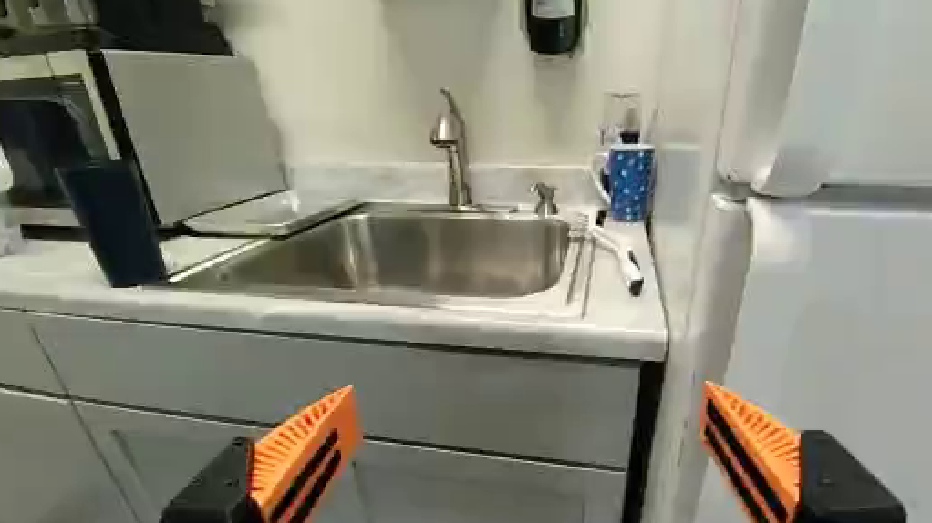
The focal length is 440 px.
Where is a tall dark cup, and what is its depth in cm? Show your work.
Position in the image: (113, 225)
Opposite edges: (91, 161), (148, 285)
Apparent size = √((148 − 91)² + (285 − 161)²) = 136 px
Real size ≈ 17.9 cm
Depth = focal length × real size / apparent size = 440 × 17.9 / 136 = 57.9 cm
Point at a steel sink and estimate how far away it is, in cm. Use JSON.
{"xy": [416, 256], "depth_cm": 100.0}
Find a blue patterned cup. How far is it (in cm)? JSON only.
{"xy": [628, 181], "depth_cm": 82.0}
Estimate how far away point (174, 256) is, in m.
0.76
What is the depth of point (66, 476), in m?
0.77
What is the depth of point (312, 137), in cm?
110.3
